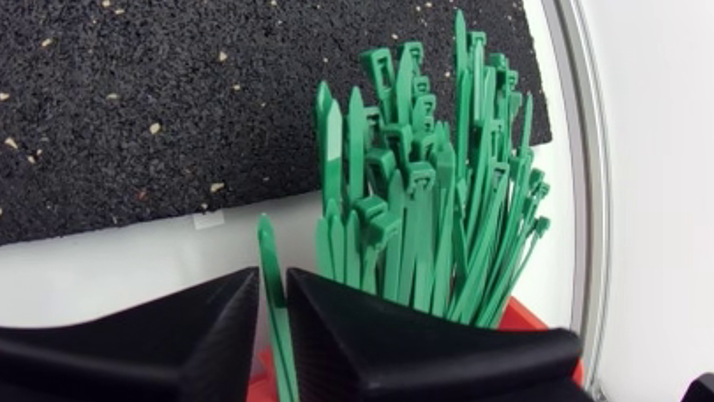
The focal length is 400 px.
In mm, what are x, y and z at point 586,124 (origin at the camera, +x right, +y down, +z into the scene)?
(259, -77, 388)

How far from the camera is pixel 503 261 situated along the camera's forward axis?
17.3cm

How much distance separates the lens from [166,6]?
151 mm

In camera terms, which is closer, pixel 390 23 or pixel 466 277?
pixel 466 277

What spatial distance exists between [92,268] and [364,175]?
12.5 cm

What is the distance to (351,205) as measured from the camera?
112mm

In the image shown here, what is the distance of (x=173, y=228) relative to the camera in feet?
0.55

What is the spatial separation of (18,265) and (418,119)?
6.70 inches

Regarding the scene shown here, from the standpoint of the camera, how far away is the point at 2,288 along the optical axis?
0.12m

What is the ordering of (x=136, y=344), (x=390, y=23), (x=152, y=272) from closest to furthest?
(x=136, y=344)
(x=152, y=272)
(x=390, y=23)

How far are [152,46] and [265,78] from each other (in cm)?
5.6

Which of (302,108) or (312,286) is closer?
(312,286)

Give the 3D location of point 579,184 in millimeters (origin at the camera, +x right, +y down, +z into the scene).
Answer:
(257, -14, 410)

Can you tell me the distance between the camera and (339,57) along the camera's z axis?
0.678 ft

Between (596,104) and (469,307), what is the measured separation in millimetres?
337

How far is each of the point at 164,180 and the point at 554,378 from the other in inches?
6.22

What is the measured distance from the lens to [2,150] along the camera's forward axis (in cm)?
11.3

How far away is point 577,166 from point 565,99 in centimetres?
7.5

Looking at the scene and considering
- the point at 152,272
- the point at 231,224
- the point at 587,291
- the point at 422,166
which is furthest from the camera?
the point at 587,291

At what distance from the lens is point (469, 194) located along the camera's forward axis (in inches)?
5.67

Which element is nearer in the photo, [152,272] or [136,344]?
[136,344]

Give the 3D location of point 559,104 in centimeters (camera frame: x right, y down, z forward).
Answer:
(22.8, -9.9, 39.4)

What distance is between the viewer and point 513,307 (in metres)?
0.18
